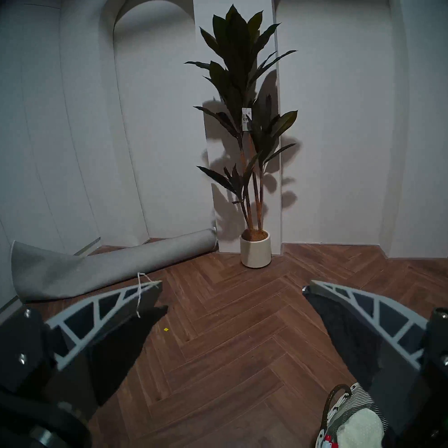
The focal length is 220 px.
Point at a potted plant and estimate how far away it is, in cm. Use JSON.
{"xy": [237, 41], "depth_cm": 95.5}
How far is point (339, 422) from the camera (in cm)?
48.1
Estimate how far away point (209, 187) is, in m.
1.80
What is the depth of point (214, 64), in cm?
103.0
